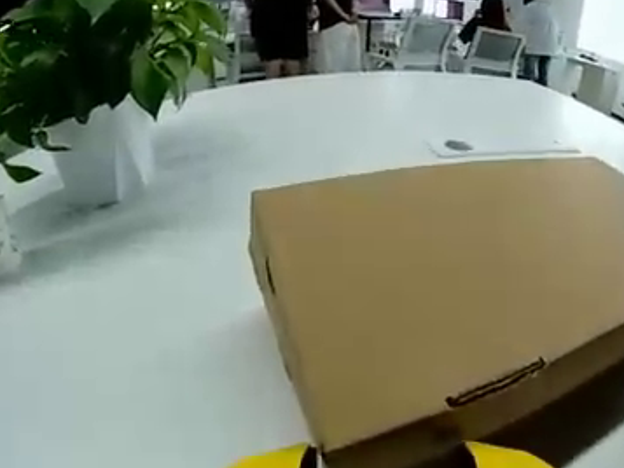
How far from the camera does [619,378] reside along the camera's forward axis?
0.174 meters

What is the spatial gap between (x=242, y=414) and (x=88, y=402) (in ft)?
0.395

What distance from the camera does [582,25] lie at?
12.606 feet

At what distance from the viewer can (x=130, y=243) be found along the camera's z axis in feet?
1.169

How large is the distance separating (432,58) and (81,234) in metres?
2.697

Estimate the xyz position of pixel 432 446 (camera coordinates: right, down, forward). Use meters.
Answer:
(0.039, 0.072, 0.106)

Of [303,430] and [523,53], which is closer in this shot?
[303,430]

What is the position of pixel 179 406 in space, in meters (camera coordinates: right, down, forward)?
(-0.088, 0.102, 0.203)

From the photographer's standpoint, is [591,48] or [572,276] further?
[591,48]

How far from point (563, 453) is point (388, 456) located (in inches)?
5.24

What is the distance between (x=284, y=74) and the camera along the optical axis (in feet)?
8.566

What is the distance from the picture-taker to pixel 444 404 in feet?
0.319

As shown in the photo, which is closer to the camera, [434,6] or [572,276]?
[572,276]

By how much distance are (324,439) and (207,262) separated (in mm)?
243

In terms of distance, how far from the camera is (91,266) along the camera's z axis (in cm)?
33.2

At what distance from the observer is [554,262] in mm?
144

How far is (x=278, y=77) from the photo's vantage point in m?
2.612

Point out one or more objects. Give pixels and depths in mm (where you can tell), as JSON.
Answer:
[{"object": "flat brown cardboard shoe box", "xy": [474, 289], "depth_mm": 136}, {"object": "round white table", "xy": [46, 393]}]
